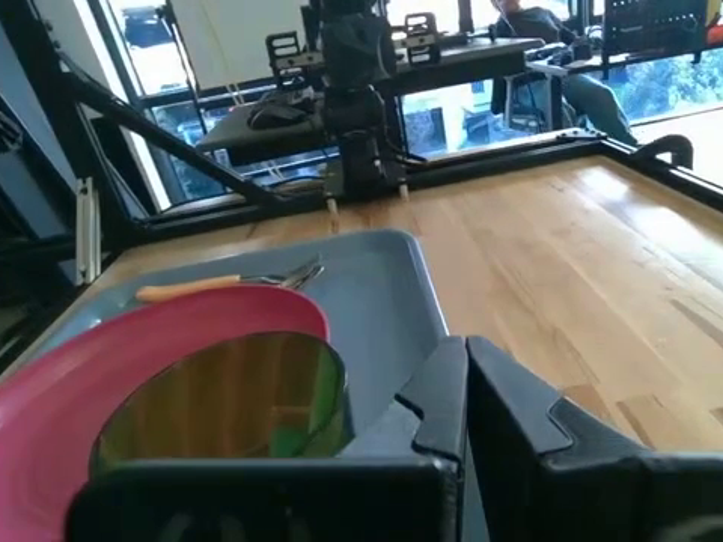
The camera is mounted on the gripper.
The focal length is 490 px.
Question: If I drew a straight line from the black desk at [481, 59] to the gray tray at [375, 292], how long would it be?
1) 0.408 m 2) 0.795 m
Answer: 2) 0.795 m

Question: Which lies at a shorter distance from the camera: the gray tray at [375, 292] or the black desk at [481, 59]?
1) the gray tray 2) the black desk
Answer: 1) the gray tray

